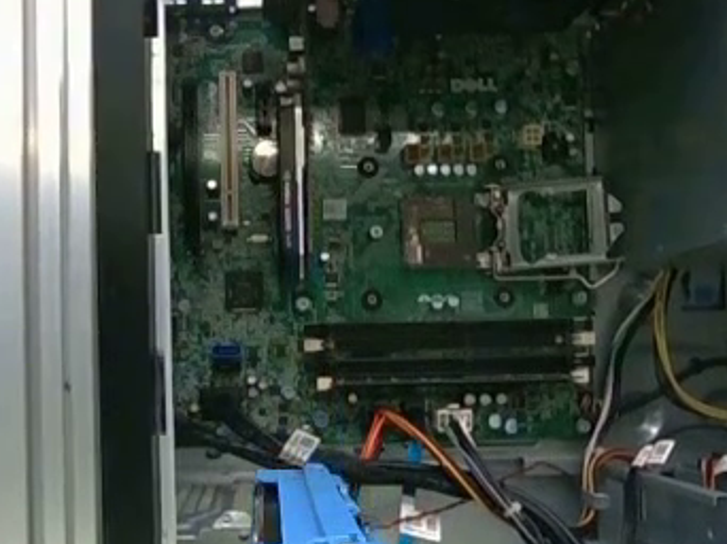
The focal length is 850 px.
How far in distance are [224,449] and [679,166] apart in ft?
0.831

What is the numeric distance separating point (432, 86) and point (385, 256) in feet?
0.329

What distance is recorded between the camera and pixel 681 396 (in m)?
0.459

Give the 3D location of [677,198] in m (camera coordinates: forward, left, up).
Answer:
(0.416, -0.145, 0.033)

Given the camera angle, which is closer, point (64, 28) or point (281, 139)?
point (281, 139)

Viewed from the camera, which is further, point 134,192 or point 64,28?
point 64,28

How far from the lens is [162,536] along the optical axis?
1.001 feet

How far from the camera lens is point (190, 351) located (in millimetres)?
458

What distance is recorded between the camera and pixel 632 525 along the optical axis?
0.417 metres

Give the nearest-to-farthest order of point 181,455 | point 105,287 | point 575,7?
point 105,287 → point 575,7 → point 181,455

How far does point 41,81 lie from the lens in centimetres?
48.5

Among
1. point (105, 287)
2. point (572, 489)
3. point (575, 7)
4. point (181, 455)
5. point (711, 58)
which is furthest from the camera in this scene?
point (572, 489)

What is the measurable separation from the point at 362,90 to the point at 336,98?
0.050 feet

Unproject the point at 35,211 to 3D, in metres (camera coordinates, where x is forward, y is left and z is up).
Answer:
(0.479, 0.191, 0.036)

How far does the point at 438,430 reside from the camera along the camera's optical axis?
0.452 meters

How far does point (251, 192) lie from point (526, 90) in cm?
16.6

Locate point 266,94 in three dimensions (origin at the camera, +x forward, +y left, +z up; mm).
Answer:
(475, 54, 98)

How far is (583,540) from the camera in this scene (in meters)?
0.417

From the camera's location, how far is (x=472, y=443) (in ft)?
1.423

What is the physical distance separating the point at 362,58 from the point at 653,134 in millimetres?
161

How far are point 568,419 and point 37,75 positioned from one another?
0.364 m

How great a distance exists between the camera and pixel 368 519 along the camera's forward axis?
41.4cm
